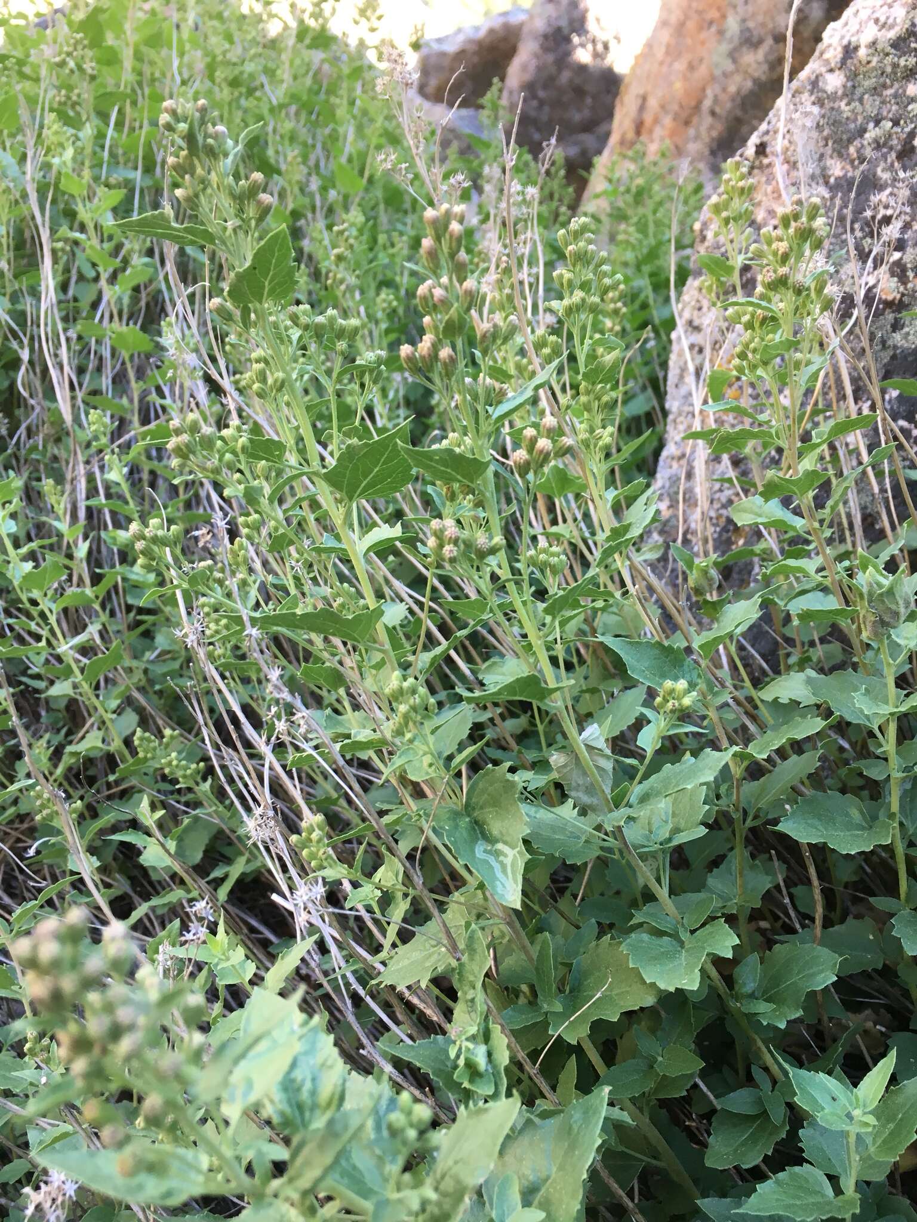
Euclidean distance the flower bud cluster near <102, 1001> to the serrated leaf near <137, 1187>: 5cm
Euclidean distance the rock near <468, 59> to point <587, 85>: 41cm
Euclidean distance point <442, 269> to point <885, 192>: 45cm
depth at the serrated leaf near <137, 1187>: 31cm
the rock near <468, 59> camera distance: 249cm
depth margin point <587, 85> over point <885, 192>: 133cm
